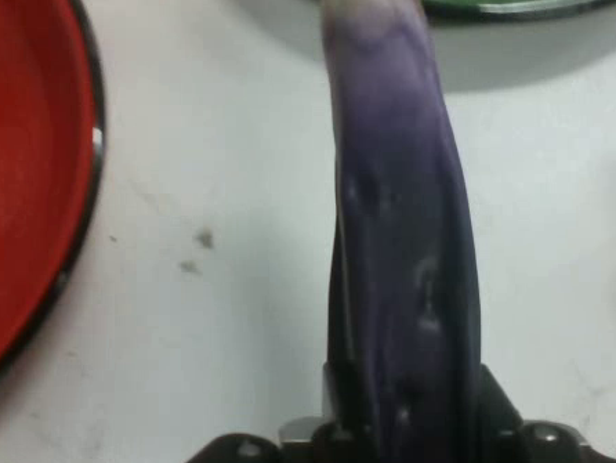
The spot at pixel (129,144) lies at roughly 29.1 cm from the camera.
From the viewpoint of this photo, the spot at pixel (66,259) is 26.2 cm away.
The camera depth at the spot at pixel (292,332) is 27.1 cm.
From the viewpoint of this photo, the spot at pixel (491,152) is 28.8 cm away.
The spot at pixel (611,90) has a depth from the camera of 29.4 cm.
The distance between the lens and the spot at pixel (386,38) is 16.0 cm.
The camera is separated from the spot at pixel (171,50) by 30.1 cm.
